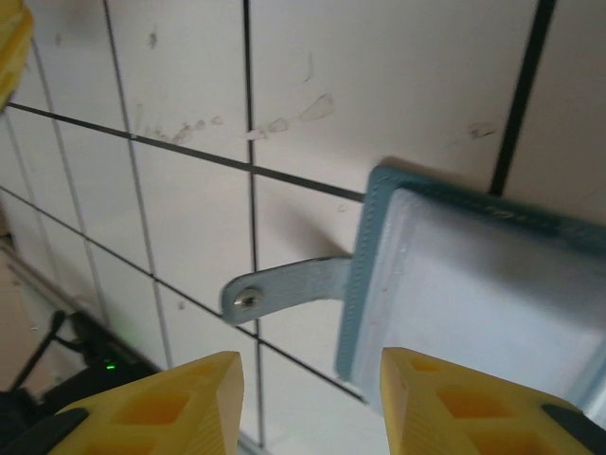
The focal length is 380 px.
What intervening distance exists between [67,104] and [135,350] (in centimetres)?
21.4

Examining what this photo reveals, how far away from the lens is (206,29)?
156 millimetres

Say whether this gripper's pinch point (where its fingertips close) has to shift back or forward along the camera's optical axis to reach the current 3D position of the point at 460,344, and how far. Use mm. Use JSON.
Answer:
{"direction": "forward", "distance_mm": 30}

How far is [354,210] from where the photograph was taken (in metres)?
0.143

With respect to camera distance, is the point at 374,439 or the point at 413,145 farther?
the point at 374,439

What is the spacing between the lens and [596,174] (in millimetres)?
95

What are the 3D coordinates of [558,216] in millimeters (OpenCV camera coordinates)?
(70, -4, 102)

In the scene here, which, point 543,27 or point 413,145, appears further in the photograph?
point 413,145

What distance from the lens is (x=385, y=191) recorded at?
0.127 metres

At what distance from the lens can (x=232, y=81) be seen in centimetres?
15.7

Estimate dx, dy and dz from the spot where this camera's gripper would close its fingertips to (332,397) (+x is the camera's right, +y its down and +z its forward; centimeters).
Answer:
(1.3, 5.1, 9.8)

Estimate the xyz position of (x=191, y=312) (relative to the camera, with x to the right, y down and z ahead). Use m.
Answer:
(-0.074, 0.054, 0.250)

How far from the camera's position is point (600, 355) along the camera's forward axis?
99mm

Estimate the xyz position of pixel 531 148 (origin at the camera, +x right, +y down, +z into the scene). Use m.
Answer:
(0.063, -0.023, 0.101)

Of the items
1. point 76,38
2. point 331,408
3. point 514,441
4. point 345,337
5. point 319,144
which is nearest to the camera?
point 514,441

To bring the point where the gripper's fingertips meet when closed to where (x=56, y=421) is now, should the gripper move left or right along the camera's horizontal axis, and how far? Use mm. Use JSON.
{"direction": "left", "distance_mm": 43}

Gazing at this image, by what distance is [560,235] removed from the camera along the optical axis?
0.100 m

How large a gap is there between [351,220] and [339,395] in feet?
0.317

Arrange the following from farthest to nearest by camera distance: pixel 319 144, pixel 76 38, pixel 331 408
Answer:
pixel 76 38
pixel 331 408
pixel 319 144

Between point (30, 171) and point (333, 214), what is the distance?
33.1 cm

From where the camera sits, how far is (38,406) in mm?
306

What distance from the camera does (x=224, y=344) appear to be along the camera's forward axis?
239 mm

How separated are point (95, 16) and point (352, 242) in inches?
7.29

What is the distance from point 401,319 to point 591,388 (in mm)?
57

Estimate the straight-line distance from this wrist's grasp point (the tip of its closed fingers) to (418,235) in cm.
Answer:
5.5

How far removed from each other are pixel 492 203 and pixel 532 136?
0.021 metres

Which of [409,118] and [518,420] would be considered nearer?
[518,420]
